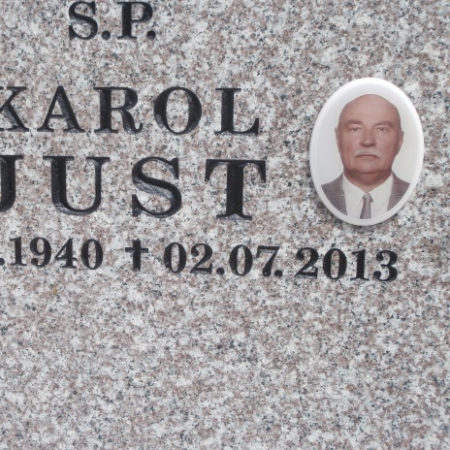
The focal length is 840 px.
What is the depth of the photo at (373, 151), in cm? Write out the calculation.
Opposite edges: (366, 77), (366, 225)
Real size ≈ 12.0 cm
Size in pixels = 225 - 77 = 148 px
Depth = focal length × real size / size in pixels = 840 × 12.0 / 148 = 68.1 cm
